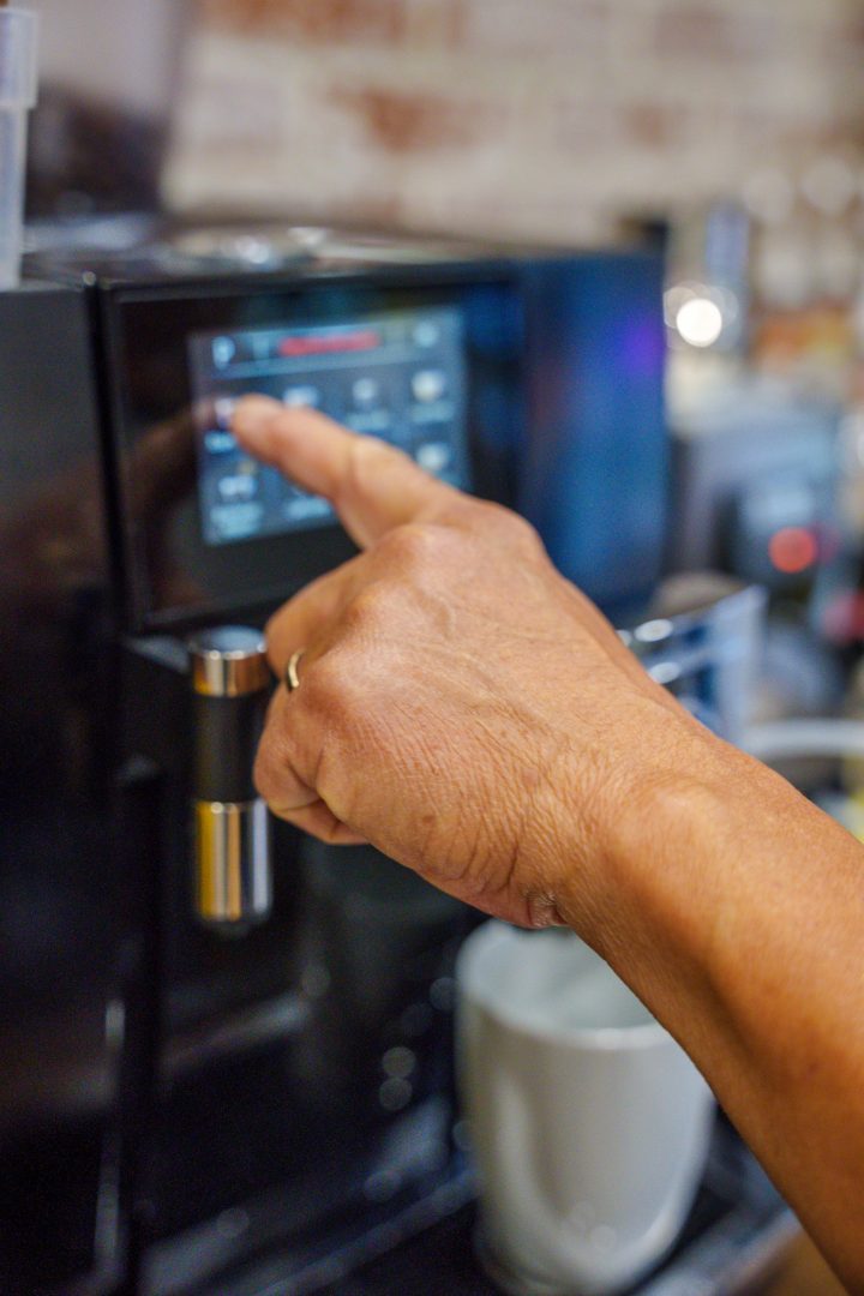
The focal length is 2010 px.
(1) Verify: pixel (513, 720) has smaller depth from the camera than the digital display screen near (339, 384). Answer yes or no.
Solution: Yes
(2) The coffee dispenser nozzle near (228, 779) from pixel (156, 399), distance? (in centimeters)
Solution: 14.2 cm
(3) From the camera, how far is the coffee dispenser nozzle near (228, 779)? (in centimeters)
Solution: 73.3 cm
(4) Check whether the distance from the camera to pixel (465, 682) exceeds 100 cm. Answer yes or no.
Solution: No
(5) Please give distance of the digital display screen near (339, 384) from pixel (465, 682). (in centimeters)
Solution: 16.3 cm
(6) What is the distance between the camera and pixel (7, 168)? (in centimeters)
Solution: 73.8 cm
